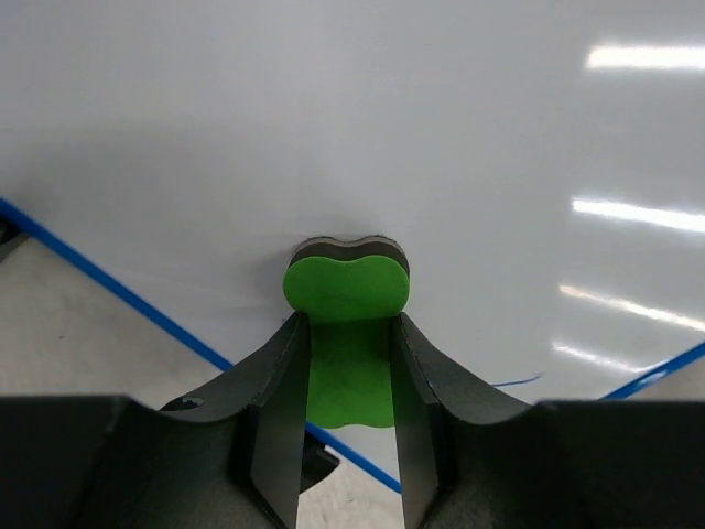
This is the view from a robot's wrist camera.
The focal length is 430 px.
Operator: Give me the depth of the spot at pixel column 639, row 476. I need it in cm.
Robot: Looks like 3.1 cm.
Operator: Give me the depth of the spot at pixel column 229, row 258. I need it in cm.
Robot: Looks like 13.9 cm.
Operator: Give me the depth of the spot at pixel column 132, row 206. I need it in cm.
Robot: Looks like 13.3 cm.
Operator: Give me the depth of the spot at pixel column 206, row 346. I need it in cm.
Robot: Looks like 15.9 cm.
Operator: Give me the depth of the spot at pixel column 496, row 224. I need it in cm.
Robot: Looks like 13.0 cm.
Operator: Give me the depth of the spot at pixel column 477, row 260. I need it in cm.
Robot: Looks like 13.6 cm.
